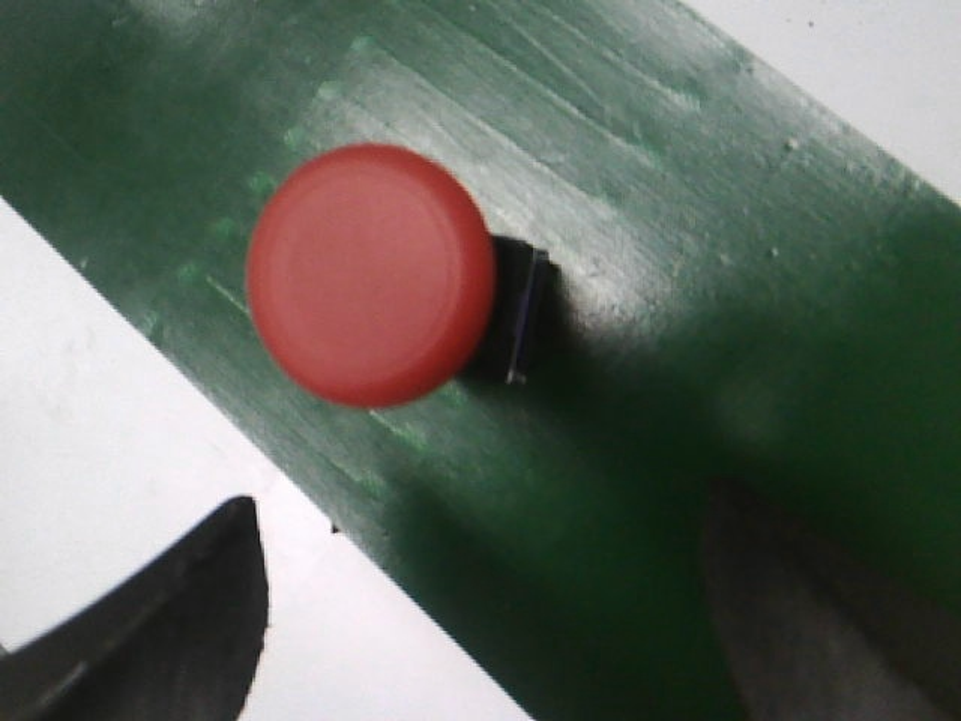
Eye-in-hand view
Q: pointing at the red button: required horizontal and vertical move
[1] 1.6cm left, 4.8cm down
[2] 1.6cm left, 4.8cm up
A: 2
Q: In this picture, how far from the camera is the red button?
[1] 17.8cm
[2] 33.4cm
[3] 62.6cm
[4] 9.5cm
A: 4
